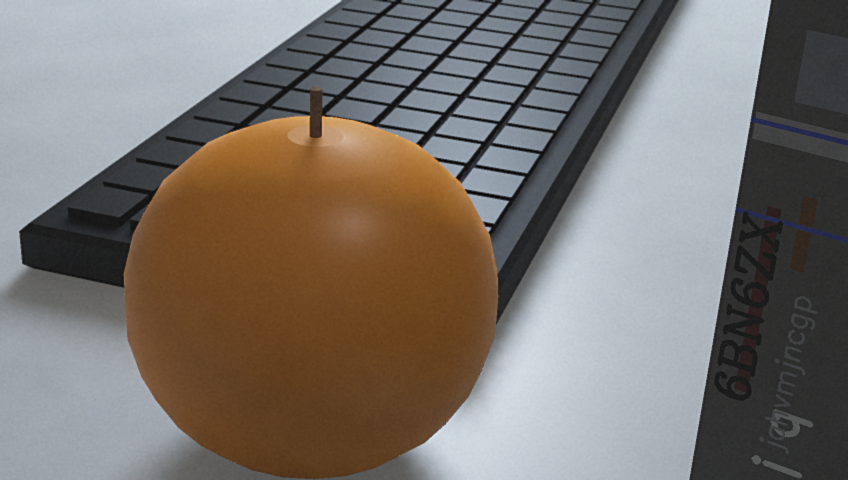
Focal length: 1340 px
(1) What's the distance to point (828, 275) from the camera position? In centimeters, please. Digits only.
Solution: 23.4
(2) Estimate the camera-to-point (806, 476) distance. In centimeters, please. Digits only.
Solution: 25.1
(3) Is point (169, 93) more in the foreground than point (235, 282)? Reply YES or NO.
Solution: NO.
